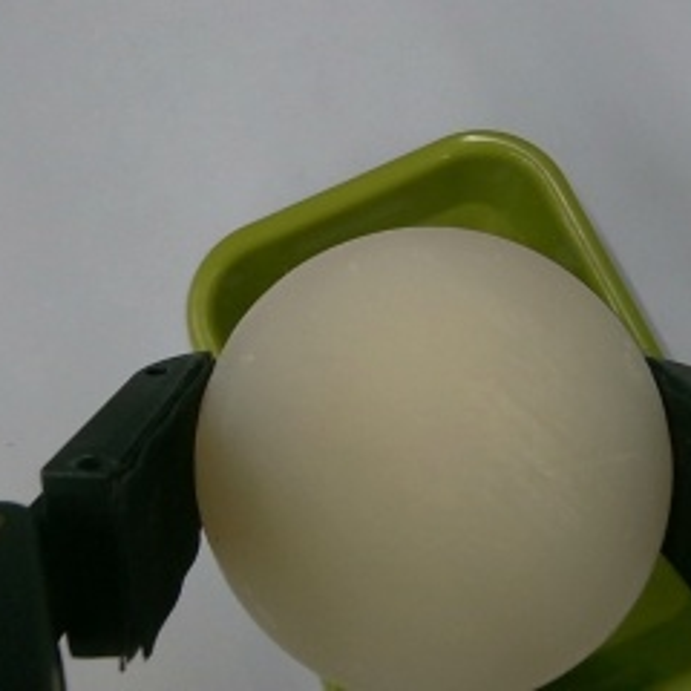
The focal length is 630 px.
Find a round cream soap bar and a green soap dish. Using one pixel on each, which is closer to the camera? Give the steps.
Round cream soap bar: pixel (433, 470), depth ≈ 7.2 cm
Green soap dish: pixel (479, 182), depth ≈ 15.1 cm
Compare the depths: 7.2 < 15.1
Answer: round cream soap bar
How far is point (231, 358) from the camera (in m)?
0.08
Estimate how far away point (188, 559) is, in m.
0.08
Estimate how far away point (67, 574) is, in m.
0.07
